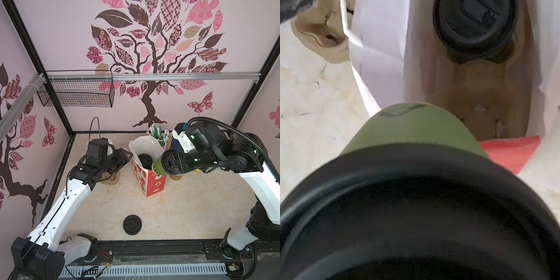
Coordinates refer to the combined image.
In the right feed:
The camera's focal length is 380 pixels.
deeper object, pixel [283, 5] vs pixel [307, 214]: pixel [283, 5]
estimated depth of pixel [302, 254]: 80 mm
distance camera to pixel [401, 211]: 80 mm
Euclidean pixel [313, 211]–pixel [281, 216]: 8 mm
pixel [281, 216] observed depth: 88 mm
